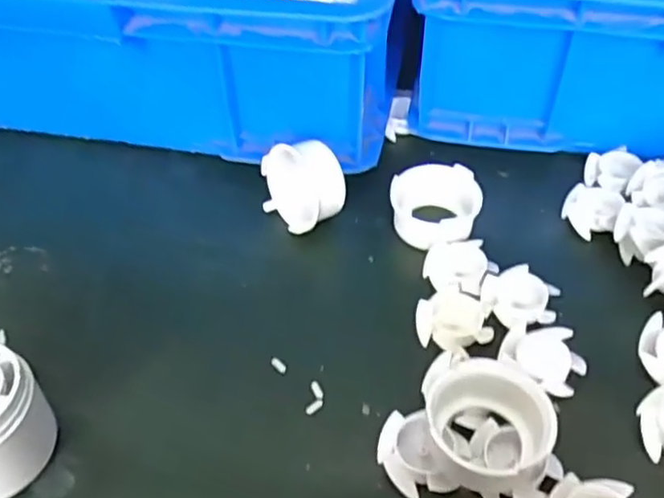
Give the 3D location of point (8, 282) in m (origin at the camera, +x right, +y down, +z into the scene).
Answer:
(-0.195, 0.020, 0.384)

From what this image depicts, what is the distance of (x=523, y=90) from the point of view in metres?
0.422

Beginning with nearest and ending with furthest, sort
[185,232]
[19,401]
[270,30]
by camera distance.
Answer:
[19,401] → [270,30] → [185,232]

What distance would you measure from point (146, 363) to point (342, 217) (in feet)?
0.502

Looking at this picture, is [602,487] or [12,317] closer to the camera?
[602,487]

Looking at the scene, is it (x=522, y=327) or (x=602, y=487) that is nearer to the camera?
(x=602, y=487)

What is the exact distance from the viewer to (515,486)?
284 mm

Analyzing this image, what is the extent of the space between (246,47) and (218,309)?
157mm

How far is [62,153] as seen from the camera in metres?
0.470

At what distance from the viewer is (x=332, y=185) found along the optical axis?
383 mm

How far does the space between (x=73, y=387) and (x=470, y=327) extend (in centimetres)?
21.1

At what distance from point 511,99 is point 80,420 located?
1.072 feet

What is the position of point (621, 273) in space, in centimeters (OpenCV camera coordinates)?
(17.0, 1.4, 37.4)

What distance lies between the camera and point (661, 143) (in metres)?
0.432

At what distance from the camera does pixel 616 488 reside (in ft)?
0.904

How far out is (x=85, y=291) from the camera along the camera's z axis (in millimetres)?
376

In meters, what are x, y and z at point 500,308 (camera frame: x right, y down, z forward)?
(0.092, 0.032, 0.347)

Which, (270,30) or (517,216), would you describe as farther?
(517,216)

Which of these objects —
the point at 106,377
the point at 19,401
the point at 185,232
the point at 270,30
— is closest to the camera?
the point at 19,401

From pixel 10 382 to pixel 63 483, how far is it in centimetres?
5.6

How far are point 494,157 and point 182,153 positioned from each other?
22.4 cm

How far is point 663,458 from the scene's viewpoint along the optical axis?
29.6cm

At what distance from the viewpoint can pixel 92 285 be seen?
380 mm
